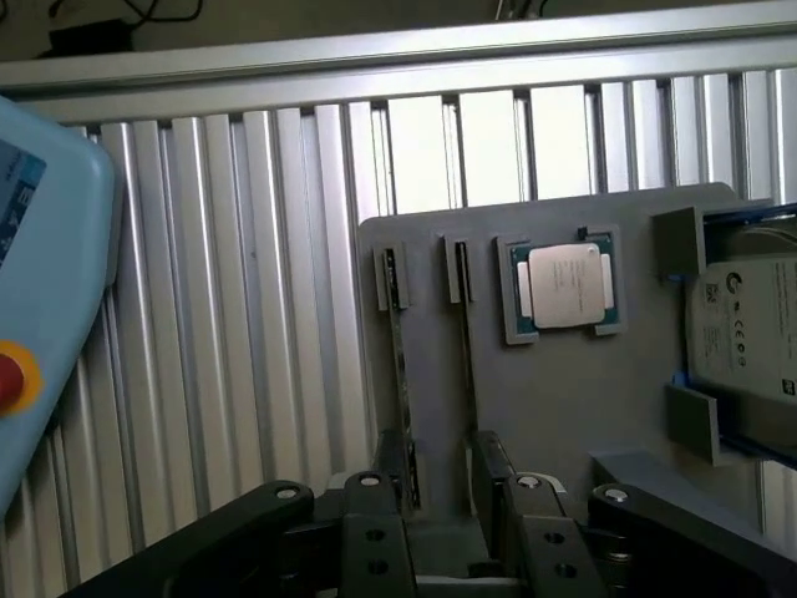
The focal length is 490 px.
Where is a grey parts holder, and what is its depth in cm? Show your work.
Pixel: (570, 395)
Endpoints: (370, 368), (682, 355)
Apparent span = √((682 − 370)² + (368 − 355)²) = 312 px
Actual span ≈ 17.3 cm
Depth = focal length × actual span / apparent span = 490 × 17.3 / 312 = 27.2 cm
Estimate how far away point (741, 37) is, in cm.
27.3
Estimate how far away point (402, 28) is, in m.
1.07
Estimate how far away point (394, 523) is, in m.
0.09
